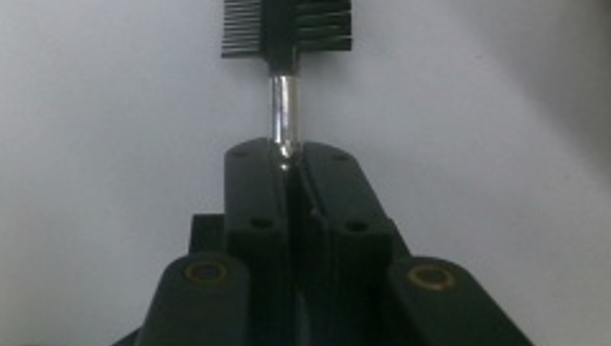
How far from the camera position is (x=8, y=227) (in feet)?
0.363

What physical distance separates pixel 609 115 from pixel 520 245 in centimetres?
3.0

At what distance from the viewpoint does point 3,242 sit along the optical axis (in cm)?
11.0

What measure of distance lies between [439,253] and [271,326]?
50 mm

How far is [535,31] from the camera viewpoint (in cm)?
11.4

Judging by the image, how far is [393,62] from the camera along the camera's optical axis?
113mm

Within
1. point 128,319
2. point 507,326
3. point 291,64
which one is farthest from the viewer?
point 128,319

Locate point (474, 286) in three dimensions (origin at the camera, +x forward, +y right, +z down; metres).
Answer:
(0.070, 0.020, 0.014)

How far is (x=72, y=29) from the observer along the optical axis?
0.112 metres

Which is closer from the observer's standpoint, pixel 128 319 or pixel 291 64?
pixel 291 64

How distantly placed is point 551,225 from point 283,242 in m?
0.065

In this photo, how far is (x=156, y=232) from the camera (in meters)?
0.111

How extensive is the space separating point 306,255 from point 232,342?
2.7 cm

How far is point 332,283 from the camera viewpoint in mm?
73

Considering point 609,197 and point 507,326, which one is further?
point 609,197

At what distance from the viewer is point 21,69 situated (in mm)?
111

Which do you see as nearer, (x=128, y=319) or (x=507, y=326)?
(x=507, y=326)

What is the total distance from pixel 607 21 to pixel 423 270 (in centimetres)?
7.4

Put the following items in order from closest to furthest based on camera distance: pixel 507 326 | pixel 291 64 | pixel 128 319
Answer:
pixel 507 326
pixel 291 64
pixel 128 319

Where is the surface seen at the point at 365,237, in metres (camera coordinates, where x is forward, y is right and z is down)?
(0.072, 0.007, 0.008)

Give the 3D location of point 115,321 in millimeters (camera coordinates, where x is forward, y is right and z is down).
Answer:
(111, -39, 31)

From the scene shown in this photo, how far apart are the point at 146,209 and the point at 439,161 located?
6.0 centimetres

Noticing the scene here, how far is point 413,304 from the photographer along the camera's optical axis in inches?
2.58
